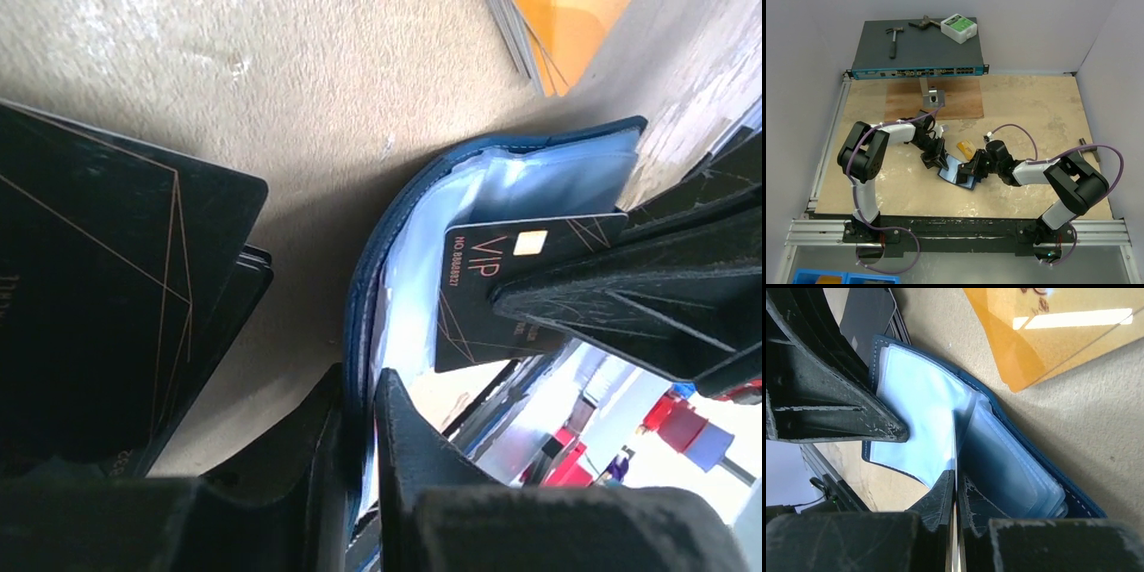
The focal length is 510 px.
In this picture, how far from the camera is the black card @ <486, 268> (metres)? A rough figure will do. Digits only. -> 0.16
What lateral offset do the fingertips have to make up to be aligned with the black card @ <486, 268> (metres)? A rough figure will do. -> 0.04 right
